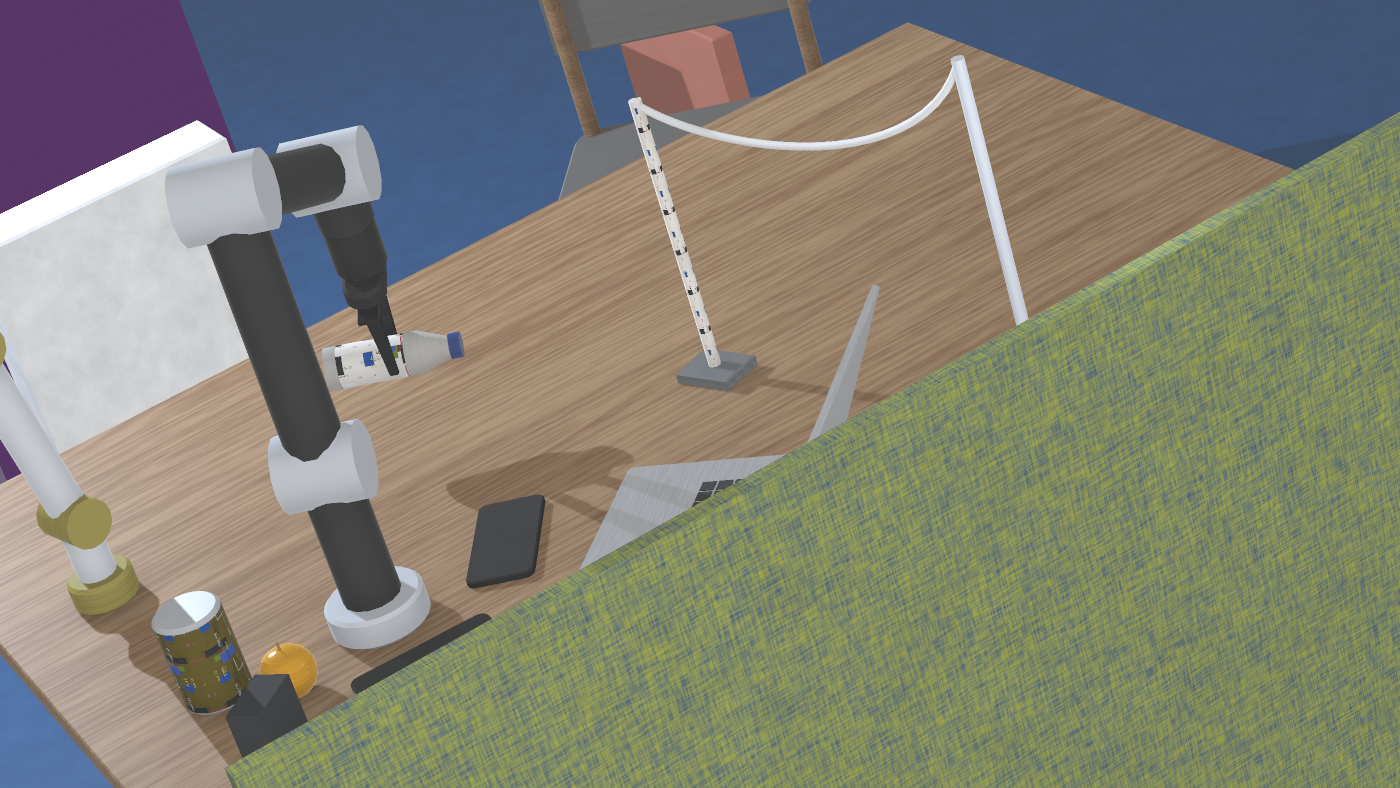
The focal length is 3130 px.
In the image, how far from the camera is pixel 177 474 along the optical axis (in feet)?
12.14

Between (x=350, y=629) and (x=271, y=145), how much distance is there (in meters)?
3.50

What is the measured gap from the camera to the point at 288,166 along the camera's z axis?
316.6 centimetres

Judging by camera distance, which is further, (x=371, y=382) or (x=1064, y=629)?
(x=371, y=382)

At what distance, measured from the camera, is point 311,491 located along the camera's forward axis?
316.8 centimetres

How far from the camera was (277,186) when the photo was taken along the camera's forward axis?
3088mm

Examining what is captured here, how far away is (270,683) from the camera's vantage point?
3114 mm

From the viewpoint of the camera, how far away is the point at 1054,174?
12.348ft

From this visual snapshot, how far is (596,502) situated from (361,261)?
36.7 centimetres

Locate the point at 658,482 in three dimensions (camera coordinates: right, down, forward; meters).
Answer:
(-0.045, 0.095, 3.364)

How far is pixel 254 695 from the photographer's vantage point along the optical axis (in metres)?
3.10

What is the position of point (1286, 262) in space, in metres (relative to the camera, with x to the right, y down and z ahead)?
(0.542, -0.122, 2.895)

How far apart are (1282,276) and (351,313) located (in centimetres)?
143.5

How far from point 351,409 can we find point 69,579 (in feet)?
1.38

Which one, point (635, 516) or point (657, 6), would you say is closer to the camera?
point (635, 516)

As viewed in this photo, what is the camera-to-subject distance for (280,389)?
3.12m

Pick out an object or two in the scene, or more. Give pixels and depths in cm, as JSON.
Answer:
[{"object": "can", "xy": [201, 652], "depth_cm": 318.4}, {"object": "phone", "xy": [506, 541], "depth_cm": 335.0}]

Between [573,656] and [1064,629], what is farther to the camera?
[1064,629]
